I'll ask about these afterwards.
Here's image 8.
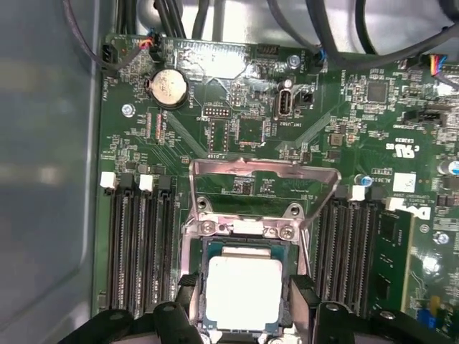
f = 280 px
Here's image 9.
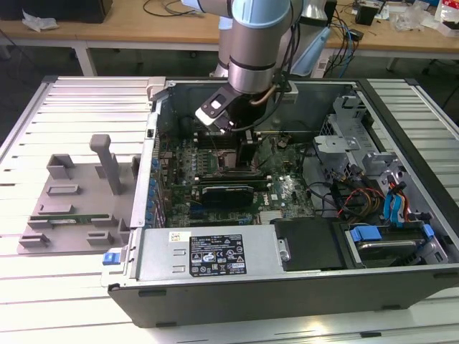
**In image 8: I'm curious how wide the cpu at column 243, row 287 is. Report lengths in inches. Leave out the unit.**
1.7

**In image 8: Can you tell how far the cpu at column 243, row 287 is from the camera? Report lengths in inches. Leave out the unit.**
6.4

